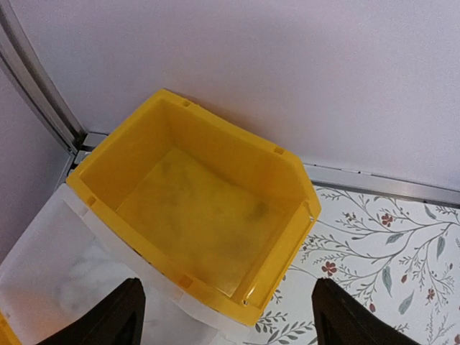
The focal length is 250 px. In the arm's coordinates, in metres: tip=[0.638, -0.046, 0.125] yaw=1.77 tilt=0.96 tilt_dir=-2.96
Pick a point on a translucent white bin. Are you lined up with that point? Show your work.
Translucent white bin: pixel (67, 261)
Where the gripper would land if lowered vertically: (226, 293)
Gap right in the image ≈ -0.165 m
Gap up in the image ≈ 0.016 m
Image right, in the arm's axes = (cos(yaw), sin(yaw)) = (cos(1.77), sin(1.77)) = (-0.198, 0.980)
Image up, in the arm's axes = (-sin(yaw), cos(yaw)) = (-0.980, -0.198)
Move = gap right × image right + gap up × image up = -0.165 × (-0.198, 0.980) + 0.016 × (-0.980, -0.198) = (0.017, -0.165) m
New position = tip + move = (0.638, -0.046) + (0.017, -0.165) = (0.655, -0.211) m
Length of the move = √(0.017² + (-0.165)²) = 0.166 m
Lined up (within 0.02 m)? 0.166 ≥ 0.02, so no
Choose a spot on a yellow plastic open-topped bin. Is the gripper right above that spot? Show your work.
Yellow plastic open-topped bin: pixel (214, 204)
Where the gripper would land if lowered vertically: (226, 293)
Gap right in the image ≈ -0.011 m
Gap up in the image ≈ 0.088 m
Image right, in the arm's axes = (cos(yaw), sin(yaw)) = (cos(1.77), sin(1.77)) = (-0.198, 0.980)
Image up, in the arm's axes = (-sin(yaw), cos(yaw)) = (-0.980, -0.198)
Move = gap right × image right + gap up × image up = -0.011 × (-0.198, 0.980) + 0.088 × (-0.980, -0.198) = (-0.084, -0.028) m
New position = tip + move = (0.638, -0.046) + (-0.084, -0.028) = (0.554, -0.074) m
Length of the move = √((-0.084)² + (-0.028)²) = 0.089 m
Lined up (within 0.02 m)? 0.089 ≥ 0.02, so no
